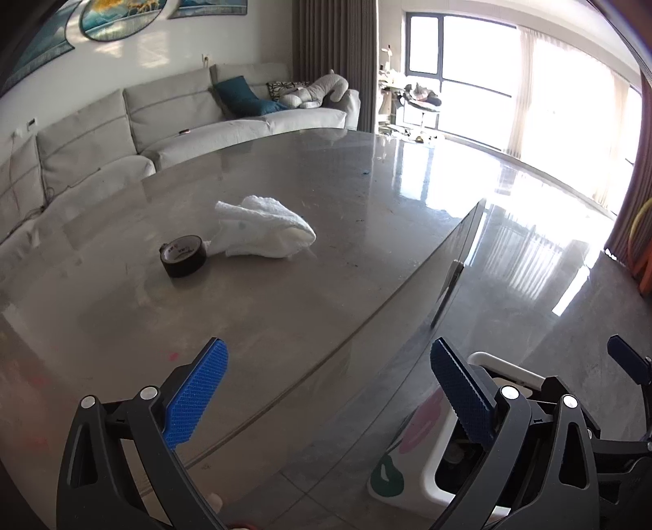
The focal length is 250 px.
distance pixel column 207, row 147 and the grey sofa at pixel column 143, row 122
Approximately 71.9 centimetres
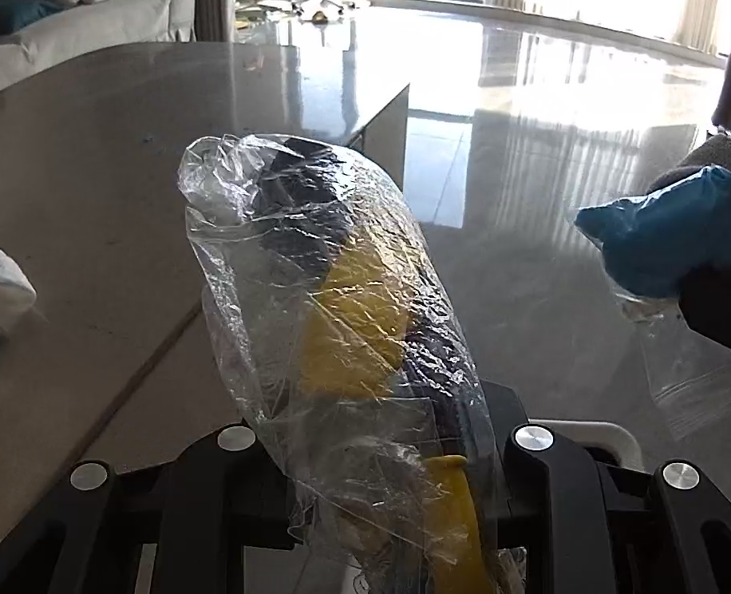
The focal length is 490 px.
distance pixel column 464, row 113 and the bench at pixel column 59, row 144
Approximately 139.7 centimetres
